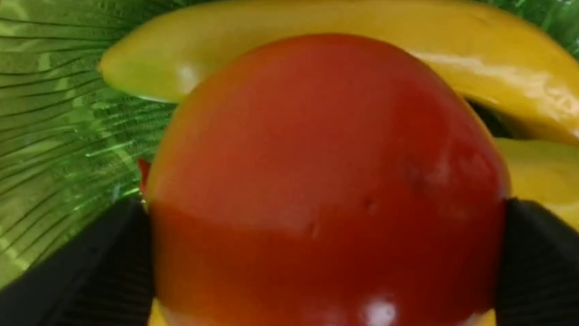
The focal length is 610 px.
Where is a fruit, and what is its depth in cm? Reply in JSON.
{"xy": [327, 180], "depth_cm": 9.5}
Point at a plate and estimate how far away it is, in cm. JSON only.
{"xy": [46, 111], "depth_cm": 19.3}
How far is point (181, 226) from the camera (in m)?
0.102
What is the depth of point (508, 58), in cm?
19.9
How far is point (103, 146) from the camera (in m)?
0.202
